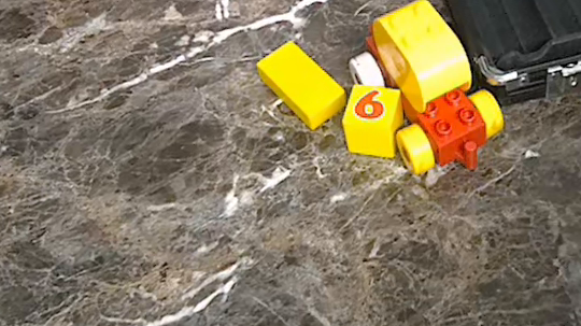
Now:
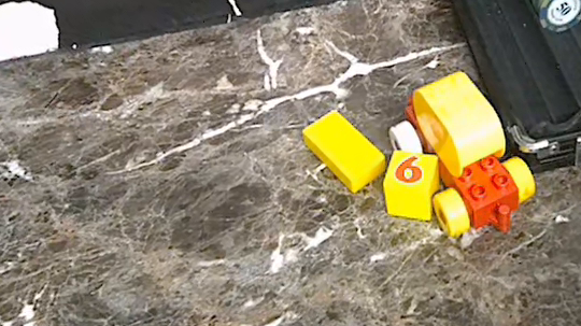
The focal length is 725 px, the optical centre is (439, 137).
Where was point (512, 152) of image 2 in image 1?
[479, 84]
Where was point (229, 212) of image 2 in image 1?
[180, 152]
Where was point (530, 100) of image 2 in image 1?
[499, 28]
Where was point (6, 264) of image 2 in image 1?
out of view
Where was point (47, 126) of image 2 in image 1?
out of view
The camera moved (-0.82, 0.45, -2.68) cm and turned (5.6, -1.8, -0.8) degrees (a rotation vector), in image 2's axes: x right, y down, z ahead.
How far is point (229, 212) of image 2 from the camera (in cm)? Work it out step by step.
Match in image 1: (180, 152)
Lens distortion: small
Corrected for the turn = (180, 152) rotated by (-5.6, 1.8, 0.8) degrees = (203, 219)
Parallax in x = 203 − 229 = -26 px
Pixels from centre = 203 − 439 = -236 px
Depth = (focal length × move right − pixels from centre × move ahead) / parallax = (725 × (-0.82) − (-236) × (-2.68)) / (-26) = (-594.5 − 632.48) / (-26) = -1226.98 / (-26) = 47.2 cm
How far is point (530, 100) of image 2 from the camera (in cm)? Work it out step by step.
Match in image 1: (499, 28)
Lens distortion: small, but non-square pixels can throw off triangulation
Depth by eye ≈ 51.1 cm
